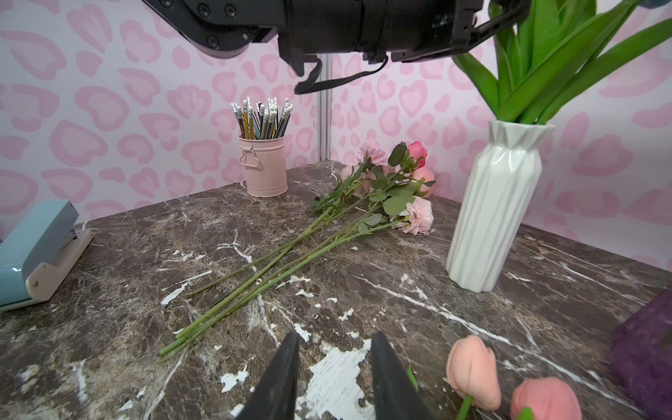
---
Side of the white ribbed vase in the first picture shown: right.
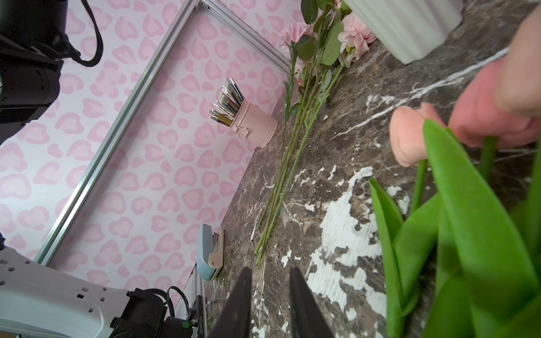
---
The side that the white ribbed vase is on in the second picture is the right.
